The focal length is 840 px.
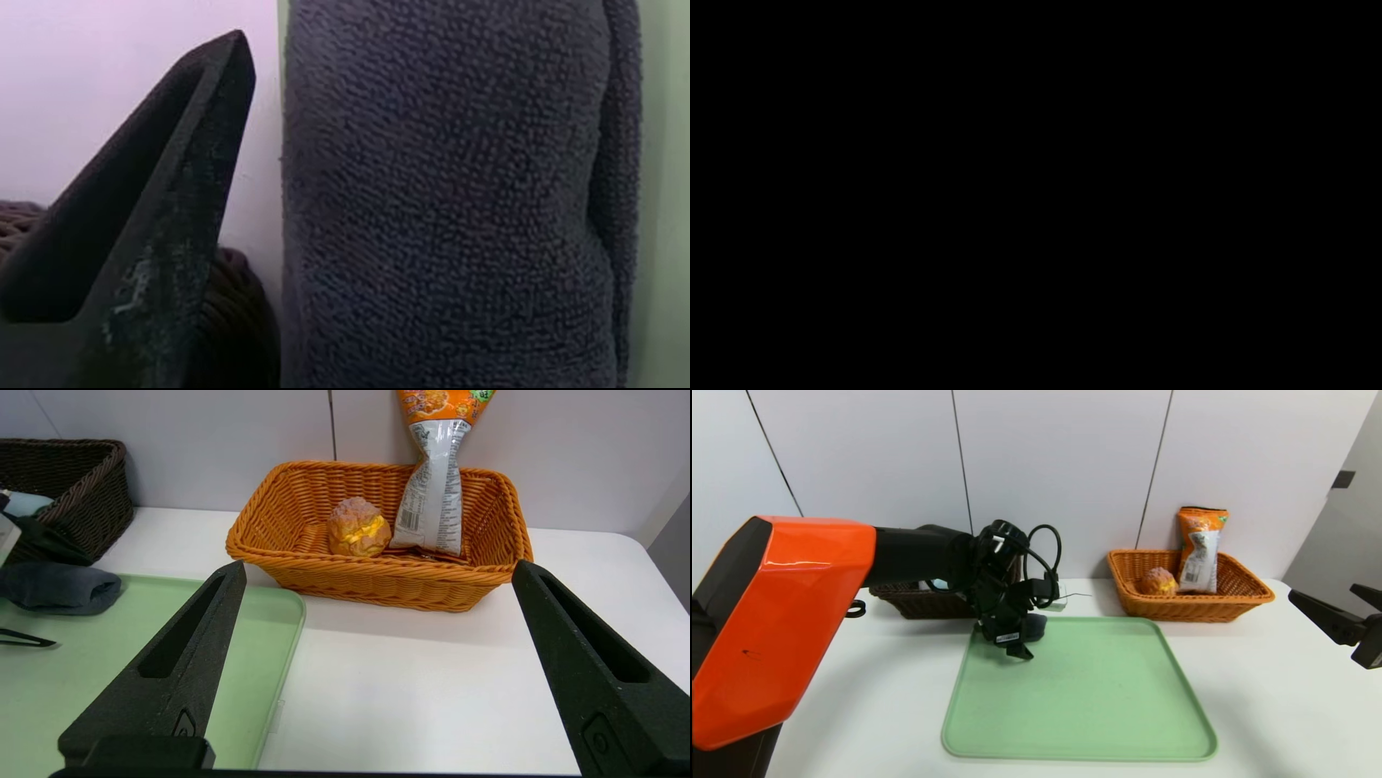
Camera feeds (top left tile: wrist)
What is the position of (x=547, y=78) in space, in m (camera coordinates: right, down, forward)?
(0.026, -0.015, 0.104)

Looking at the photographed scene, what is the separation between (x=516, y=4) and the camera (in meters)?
0.101

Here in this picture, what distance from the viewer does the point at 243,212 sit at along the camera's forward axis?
191mm

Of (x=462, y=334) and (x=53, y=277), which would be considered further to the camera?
(x=462, y=334)

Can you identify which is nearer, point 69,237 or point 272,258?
point 69,237

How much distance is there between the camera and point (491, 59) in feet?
0.344

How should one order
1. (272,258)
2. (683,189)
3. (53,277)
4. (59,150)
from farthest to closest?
(59,150)
(272,258)
(683,189)
(53,277)

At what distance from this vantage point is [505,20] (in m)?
0.102

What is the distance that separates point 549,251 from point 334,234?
1.22 inches

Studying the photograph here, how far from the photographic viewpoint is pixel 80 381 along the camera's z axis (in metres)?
0.076

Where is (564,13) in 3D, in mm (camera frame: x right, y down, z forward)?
(28, -23, 101)

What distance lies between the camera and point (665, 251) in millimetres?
146

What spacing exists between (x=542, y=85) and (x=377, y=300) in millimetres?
40

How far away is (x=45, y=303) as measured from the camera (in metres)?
0.086

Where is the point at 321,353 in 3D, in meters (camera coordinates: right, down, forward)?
(-0.003, 0.024, 0.132)

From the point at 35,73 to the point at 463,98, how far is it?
0.145 metres

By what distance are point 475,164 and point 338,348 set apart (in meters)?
0.037

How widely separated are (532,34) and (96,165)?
53 millimetres

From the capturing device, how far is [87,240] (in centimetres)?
9.1

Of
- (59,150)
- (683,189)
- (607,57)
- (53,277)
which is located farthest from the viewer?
(59,150)

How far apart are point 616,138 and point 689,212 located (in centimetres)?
3.6

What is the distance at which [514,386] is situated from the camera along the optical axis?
12.1cm

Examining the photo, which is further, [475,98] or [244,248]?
[244,248]
